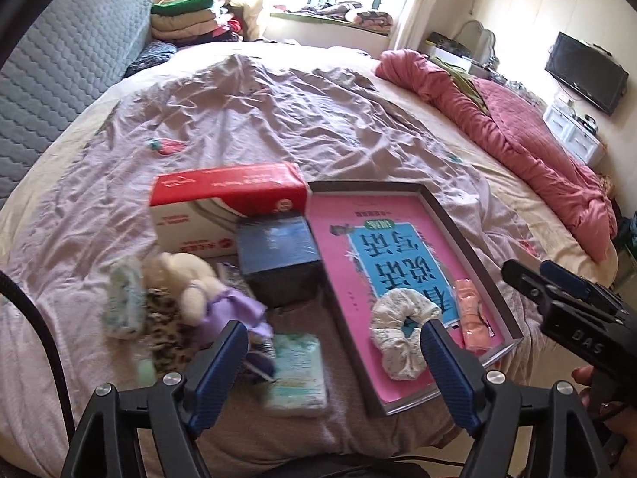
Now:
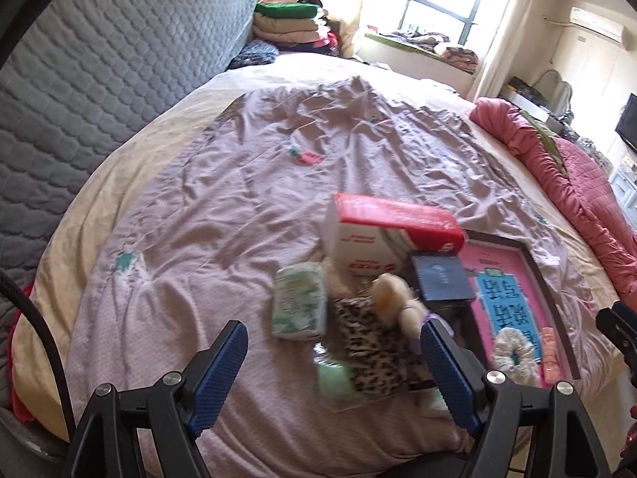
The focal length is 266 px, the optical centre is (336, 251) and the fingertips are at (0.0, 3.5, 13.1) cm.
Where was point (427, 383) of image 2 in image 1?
[258, 377]
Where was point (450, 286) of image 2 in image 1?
[279, 251]
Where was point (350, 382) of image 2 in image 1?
[155, 380]
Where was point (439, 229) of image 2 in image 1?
[265, 186]
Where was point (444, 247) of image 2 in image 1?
[278, 206]
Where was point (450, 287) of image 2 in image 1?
[280, 252]
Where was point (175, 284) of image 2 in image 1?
[44, 304]
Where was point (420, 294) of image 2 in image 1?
[237, 268]
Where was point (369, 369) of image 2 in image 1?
[170, 364]
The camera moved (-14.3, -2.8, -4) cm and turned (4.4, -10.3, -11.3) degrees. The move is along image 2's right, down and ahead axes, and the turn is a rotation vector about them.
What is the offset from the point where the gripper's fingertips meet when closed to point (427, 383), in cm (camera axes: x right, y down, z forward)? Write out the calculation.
In image 1: (258, 377)
Lens distortion: too large to triangulate
Depth by eye ≈ 23.8 cm
Right of the camera ≈ 9.3 cm
Down from the camera ≈ 13.5 cm
Offset = (right, down, depth) - fingertips = (9.3, 13.5, 23.8) - (0.0, 3.5, 13.1) = (9.3, 10.0, 10.7) cm
Between the fingers? no
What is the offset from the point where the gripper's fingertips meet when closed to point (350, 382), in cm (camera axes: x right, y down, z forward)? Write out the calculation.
In image 1: (155, 380)
Lens distortion: too large to triangulate
Depth by eye ≈ 21.3 cm
Right of the camera ≈ 1.3 cm
Down from the camera ≈ 11.5 cm
Offset = (right, down, depth) - fingertips = (1.3, 11.5, 21.3) - (0.0, 3.5, 13.1) = (1.3, 8.0, 8.2) cm
Between the fingers? no
